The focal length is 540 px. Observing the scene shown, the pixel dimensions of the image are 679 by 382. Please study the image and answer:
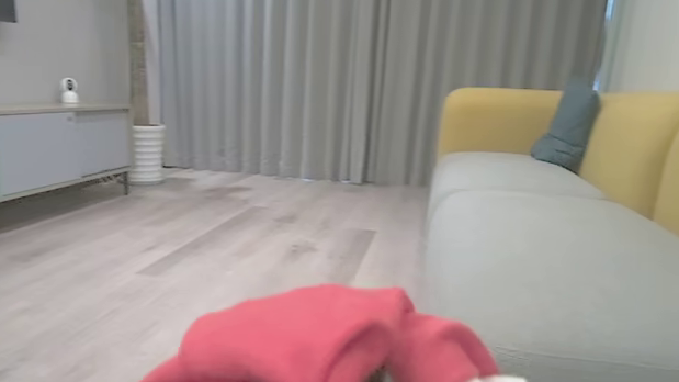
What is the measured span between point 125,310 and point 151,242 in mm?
728

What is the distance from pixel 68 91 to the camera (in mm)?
2982

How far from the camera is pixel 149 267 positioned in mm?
1888

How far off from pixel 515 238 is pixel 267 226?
1.666 m

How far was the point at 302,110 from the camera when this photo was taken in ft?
13.171

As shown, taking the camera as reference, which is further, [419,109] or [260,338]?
[419,109]

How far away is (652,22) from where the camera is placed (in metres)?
2.806

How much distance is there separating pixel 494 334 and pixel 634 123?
4.876 feet

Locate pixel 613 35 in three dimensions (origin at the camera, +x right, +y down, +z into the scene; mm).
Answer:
(1650, -924, 3427)

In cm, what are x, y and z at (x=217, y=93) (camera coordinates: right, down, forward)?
(-91.3, -71.4, 412.8)

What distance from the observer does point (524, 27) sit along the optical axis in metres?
3.710

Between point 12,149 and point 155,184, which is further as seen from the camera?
point 155,184

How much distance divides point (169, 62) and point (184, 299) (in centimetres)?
296.6

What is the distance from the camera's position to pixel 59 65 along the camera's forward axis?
3031 mm

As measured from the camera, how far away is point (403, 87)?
3894mm

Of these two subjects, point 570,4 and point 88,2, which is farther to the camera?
point 570,4

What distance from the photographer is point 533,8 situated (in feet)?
12.088

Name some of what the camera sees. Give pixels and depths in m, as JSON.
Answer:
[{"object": "teal pillow", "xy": [567, 125], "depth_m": 2.436}]
